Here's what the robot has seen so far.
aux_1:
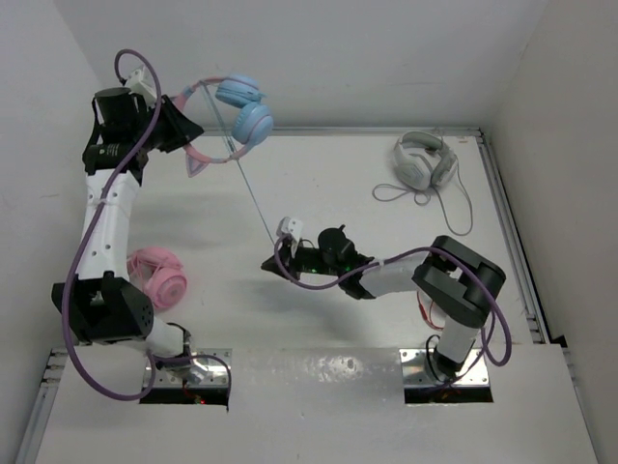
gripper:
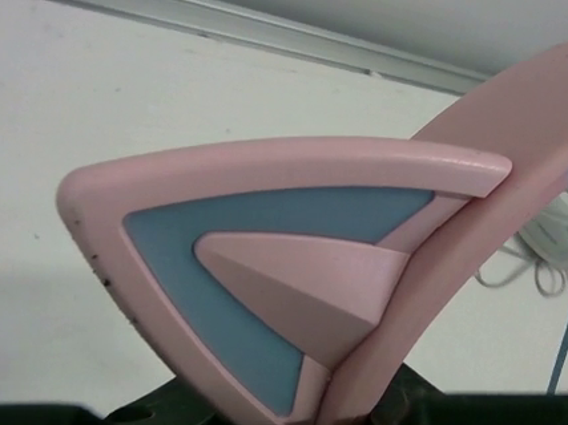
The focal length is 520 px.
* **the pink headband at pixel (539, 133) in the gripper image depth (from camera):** 70 millimetres
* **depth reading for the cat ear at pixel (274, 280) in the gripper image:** 67 millimetres
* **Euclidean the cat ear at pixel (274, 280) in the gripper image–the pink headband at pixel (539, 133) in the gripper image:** 42 millimetres
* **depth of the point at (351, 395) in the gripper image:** 71 millimetres
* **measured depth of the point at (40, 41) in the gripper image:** 469 millimetres
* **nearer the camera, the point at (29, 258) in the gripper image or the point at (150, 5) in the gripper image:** the point at (29, 258) in the gripper image
